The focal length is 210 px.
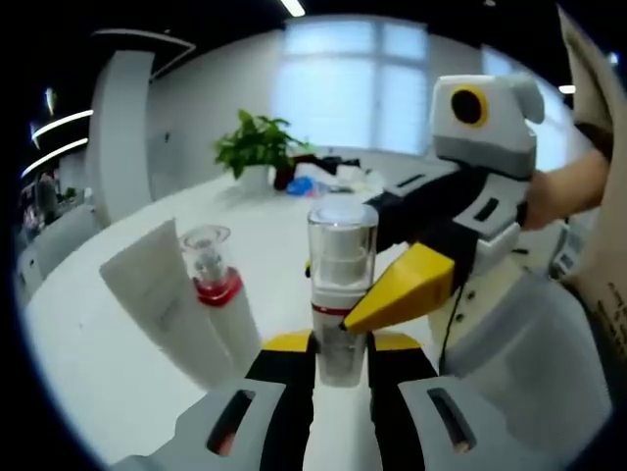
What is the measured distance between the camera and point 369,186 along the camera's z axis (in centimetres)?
100.2

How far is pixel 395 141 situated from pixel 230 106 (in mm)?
1906

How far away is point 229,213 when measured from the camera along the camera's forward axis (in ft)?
2.07

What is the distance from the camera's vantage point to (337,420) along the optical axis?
148 mm

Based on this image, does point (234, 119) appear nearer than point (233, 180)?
No

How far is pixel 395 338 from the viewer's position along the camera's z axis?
0.300ft

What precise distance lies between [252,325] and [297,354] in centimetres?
11.2

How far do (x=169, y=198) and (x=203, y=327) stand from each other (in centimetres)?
107.4

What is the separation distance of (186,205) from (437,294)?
3.062ft

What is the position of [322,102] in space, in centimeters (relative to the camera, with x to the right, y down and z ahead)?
(-11.2, -142.7, 179.6)

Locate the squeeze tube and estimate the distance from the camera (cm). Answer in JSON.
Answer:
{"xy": [171, 299], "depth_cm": 9.1}

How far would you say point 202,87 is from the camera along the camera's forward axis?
1.67 metres

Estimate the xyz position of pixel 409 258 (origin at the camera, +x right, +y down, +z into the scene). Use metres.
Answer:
(0.031, 0.007, 0.081)

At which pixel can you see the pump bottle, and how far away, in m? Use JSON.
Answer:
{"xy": [341, 294], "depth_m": 0.085}

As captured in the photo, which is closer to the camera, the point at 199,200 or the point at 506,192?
the point at 506,192

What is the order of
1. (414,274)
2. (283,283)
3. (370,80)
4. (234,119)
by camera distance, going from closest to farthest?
(414,274), (283,283), (370,80), (234,119)

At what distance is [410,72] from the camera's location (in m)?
1.52

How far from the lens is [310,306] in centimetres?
29.7

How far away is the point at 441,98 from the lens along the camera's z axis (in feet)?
0.33
